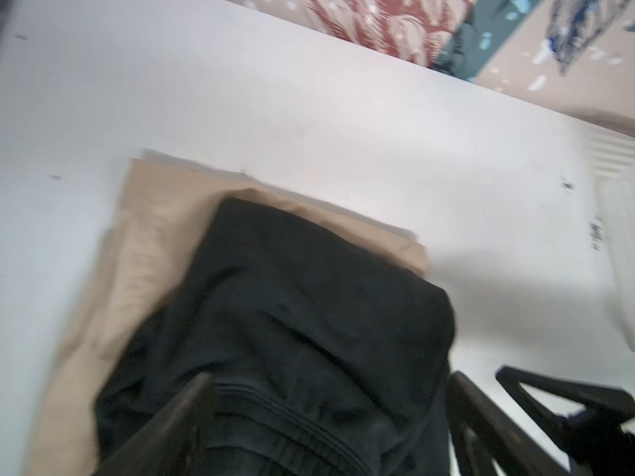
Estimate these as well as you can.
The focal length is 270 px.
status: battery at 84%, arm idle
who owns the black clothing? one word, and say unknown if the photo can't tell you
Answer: unknown
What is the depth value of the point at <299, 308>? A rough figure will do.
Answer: 22 centimetres
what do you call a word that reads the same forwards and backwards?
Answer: it's called a palindrome.
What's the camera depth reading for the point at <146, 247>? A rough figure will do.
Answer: 24 centimetres
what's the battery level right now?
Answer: 84%
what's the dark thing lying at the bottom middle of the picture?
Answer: a piece of black fabric
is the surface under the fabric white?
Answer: yes, it's white
